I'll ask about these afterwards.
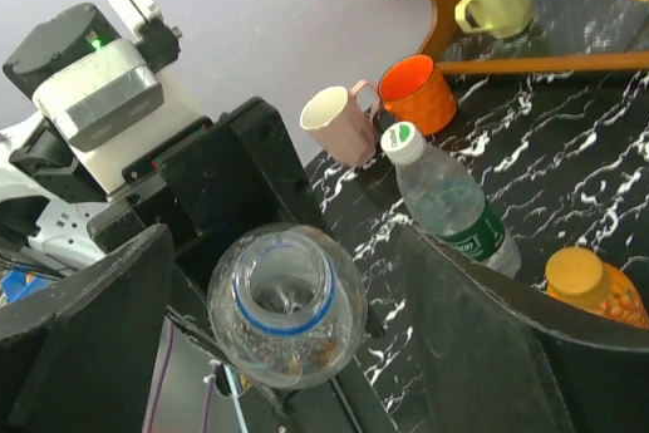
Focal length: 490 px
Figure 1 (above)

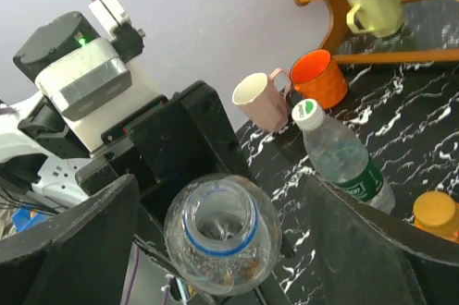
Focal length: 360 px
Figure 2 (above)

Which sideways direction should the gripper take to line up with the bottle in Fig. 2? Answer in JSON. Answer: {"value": "right"}
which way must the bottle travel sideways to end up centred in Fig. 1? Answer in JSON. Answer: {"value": "left"}
